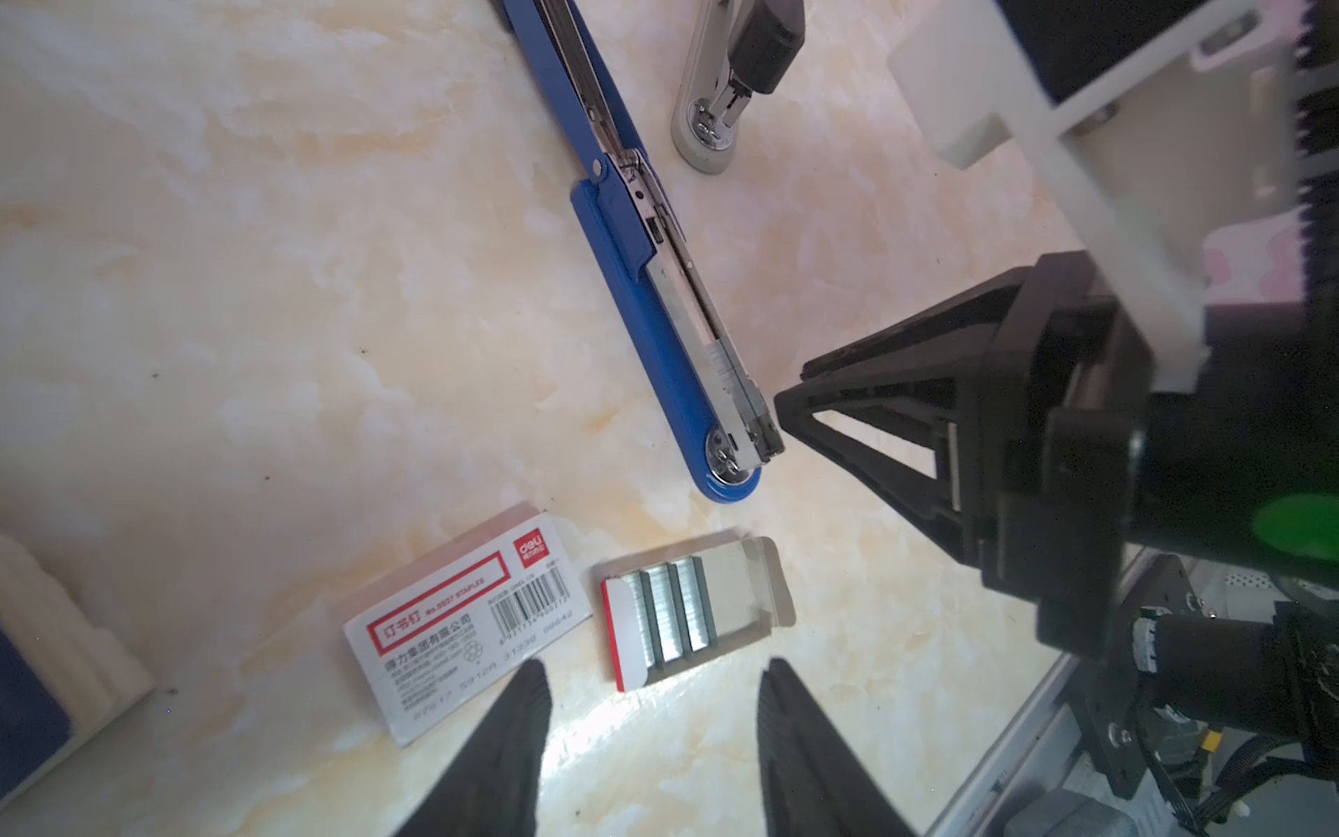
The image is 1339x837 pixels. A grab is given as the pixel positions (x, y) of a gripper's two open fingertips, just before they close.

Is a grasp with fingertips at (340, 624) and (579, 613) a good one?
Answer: No

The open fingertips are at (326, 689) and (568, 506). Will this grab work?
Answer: Yes

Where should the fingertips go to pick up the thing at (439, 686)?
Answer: [[438, 528], [517, 701]]

